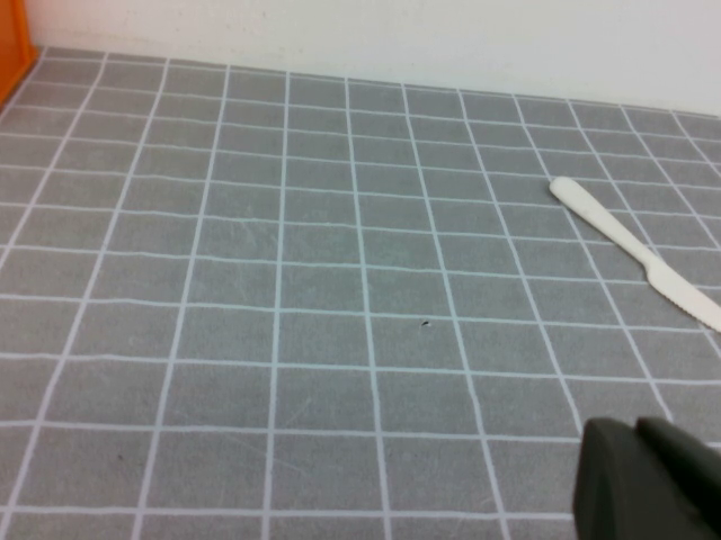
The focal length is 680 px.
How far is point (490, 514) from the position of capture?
0.297 meters

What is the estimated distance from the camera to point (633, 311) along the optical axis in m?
0.410

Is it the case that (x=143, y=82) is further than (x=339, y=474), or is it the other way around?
(x=143, y=82)

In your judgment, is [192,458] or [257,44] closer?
[192,458]

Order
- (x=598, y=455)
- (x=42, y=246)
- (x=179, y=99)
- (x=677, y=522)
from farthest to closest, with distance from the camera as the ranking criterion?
(x=179, y=99), (x=42, y=246), (x=598, y=455), (x=677, y=522)

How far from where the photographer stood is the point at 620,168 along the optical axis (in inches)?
20.93

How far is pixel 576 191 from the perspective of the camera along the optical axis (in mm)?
486

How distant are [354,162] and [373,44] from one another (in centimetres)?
13.6

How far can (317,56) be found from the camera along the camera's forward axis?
571mm

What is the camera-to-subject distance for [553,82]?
1.956 ft

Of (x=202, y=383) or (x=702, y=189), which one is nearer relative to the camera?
(x=202, y=383)

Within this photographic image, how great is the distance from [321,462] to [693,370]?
218 millimetres

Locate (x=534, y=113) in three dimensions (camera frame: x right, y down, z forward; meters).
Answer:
(0.149, -0.145, 0.580)

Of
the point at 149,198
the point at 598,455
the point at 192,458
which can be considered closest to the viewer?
the point at 598,455

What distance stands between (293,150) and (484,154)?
0.146 metres

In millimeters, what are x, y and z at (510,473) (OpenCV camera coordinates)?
(70, 86, 314)

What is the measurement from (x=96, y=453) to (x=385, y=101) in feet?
1.227

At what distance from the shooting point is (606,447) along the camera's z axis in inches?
4.04

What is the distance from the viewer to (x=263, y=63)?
572 millimetres

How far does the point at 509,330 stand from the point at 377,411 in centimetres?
10.0

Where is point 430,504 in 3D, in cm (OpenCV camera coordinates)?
(3.1, 9.5, 29.6)

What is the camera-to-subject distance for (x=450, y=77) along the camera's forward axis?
58.8cm

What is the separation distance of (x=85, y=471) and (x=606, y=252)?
336 millimetres
